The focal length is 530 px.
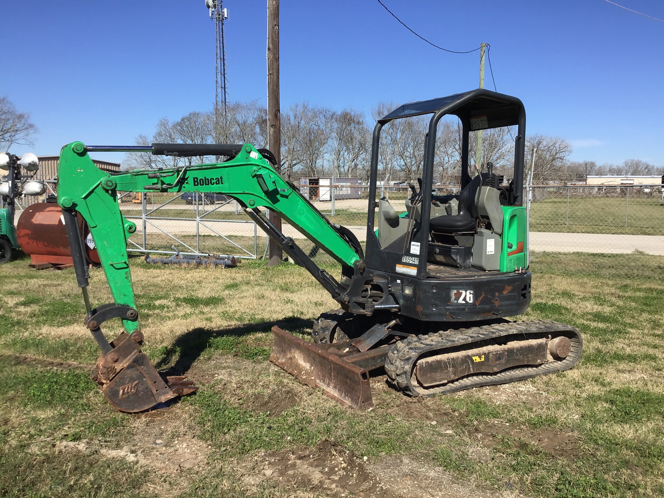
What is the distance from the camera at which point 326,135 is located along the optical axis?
181 ft

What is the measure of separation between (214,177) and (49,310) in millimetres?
5049

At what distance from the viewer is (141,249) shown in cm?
1491

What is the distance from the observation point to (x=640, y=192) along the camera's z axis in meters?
43.7

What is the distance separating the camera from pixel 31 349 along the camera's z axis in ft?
21.9

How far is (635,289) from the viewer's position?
10.7 metres

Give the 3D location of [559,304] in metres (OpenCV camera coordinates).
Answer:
(4.11, 1.00, 9.52)

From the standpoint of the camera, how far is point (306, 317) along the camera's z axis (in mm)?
8469

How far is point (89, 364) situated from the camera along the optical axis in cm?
621

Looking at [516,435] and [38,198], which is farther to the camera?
[38,198]

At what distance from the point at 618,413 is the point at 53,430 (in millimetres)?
5267

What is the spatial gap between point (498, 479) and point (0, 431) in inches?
164

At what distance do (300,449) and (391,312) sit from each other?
2.04 meters

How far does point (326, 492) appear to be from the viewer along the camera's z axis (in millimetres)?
3801

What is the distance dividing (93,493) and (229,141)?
41083mm

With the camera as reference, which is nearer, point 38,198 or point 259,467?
point 259,467

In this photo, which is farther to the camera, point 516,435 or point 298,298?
point 298,298

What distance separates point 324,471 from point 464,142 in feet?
15.2

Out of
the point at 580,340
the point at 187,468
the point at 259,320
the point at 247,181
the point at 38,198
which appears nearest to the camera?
the point at 187,468

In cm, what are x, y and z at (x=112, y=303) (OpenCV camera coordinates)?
(-203, 51, 488)

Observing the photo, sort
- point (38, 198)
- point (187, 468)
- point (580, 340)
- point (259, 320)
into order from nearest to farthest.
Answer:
point (187, 468) < point (580, 340) < point (259, 320) < point (38, 198)

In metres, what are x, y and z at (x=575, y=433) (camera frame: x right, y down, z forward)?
(2.19, 1.66, 4.75)

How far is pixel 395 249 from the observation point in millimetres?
5672
